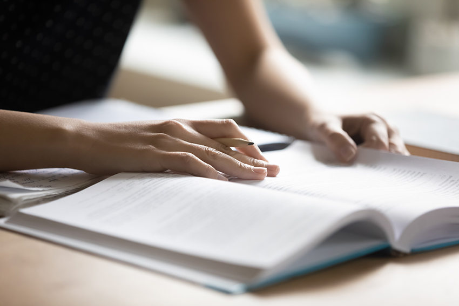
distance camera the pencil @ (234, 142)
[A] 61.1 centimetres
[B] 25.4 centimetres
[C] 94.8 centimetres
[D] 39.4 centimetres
[A]
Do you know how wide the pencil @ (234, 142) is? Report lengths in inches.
0.3 inches
